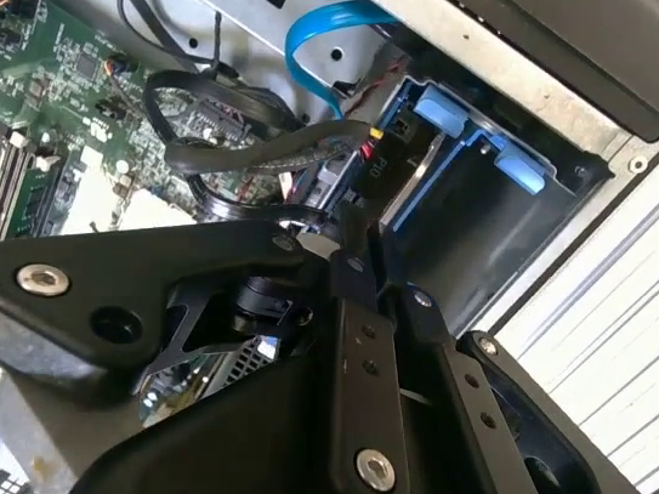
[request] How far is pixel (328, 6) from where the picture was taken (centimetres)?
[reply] Around 14.1 cm.
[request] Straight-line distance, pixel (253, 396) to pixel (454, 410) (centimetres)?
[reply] Best guess: 3.5 cm.
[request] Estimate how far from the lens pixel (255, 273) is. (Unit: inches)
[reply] It's roughly 4.1 in from the lens.
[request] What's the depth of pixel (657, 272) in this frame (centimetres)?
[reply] The depth is 31.2 cm.
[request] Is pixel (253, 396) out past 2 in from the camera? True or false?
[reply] true
